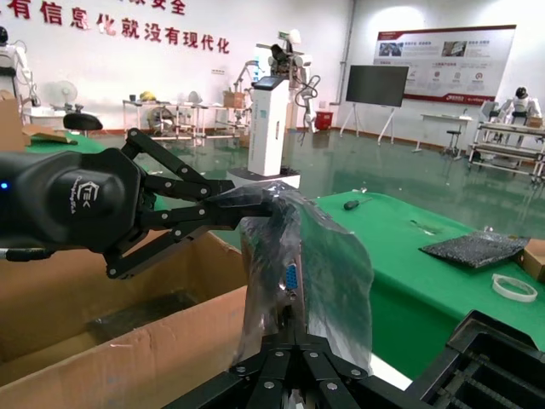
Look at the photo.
Question: What's the distance from my viewpoint to point (x=276, y=14)?
Answer: about 6.16 m

Question: What's the distance from my viewpoint to the box near (x=128, y=342)?
Answer: about 0.31 m

Question: What's the distance from my viewpoint to point (x=152, y=353)?
Answer: about 0.33 m

Question: What's the distance from my viewpoint to point (x=367, y=136)?
Answer: about 7.31 m

Question: What's the distance from my viewpoint to point (x=480, y=224)?
Answer: about 3.38 m

Question: What's the distance from my viewpoint to point (x=451, y=96)?
Answer: about 6.23 m

